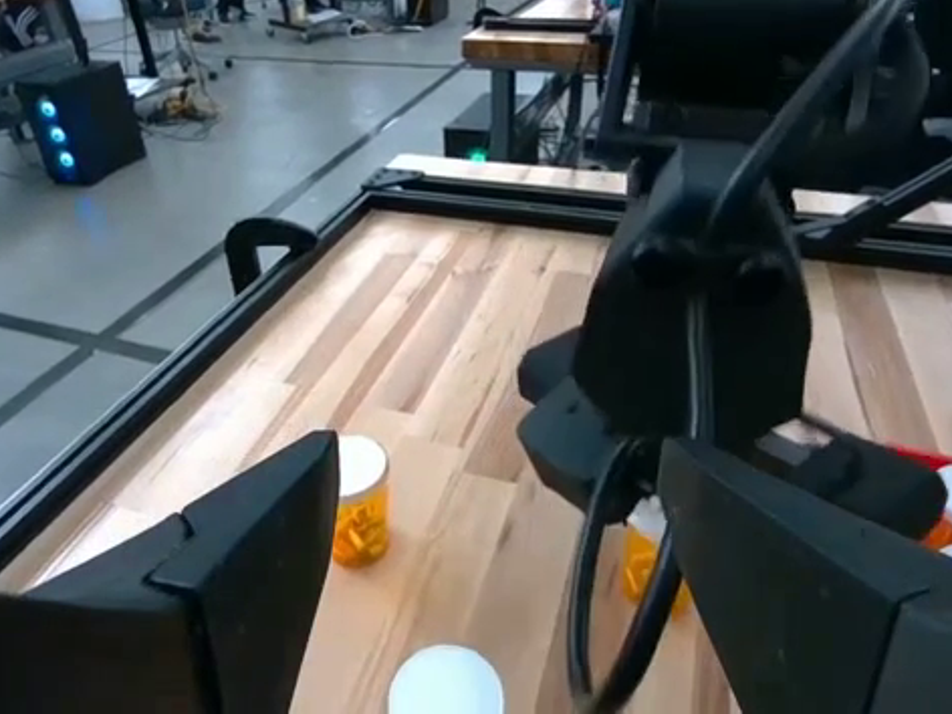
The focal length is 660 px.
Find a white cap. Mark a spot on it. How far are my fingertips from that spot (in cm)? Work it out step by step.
Where the fingertips would meet: pixel (511, 470), depth: about 11.0 cm
White cap: pixel (448, 680), depth: about 25.6 cm
Ahead = object depth - fingertip depth = 25.6 - 11.0 = 14.6 cm
Right of the fingertips: about -1.1 cm
Down from the fingertips: about 10.9 cm
Distance = sqrt(ahead^2 + right^2 + down^2) = sqrt(14.6^2 + (-1.1)^2 + 10.9^2) = 18.3 cm
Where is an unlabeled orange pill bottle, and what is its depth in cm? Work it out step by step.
Position in the image: (362, 535)
Opposite edges: (361, 436), (361, 565)
Size in pixels = 565 - 436 = 129 px
Real size: about 7.6 cm
Distance from the camera = focal length * real size / size in pixels = 660 * 7.6 / 129 = 38.9 cm
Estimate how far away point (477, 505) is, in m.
0.413
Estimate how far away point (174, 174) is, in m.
3.215
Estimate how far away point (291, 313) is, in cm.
60.3
